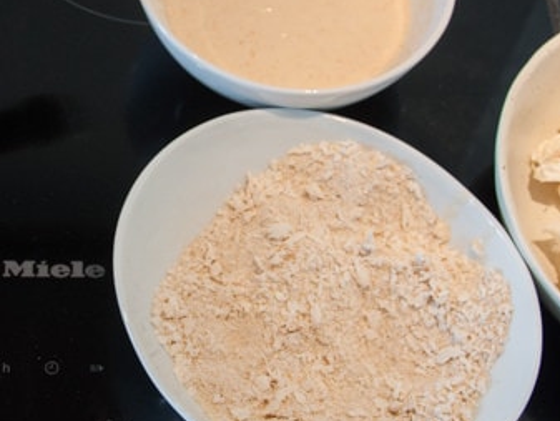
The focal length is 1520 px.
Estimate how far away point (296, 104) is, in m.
0.723
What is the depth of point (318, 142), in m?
0.728
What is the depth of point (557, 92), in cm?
75.3
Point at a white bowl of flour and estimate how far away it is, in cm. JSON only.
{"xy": [326, 298], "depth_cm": 68.9}
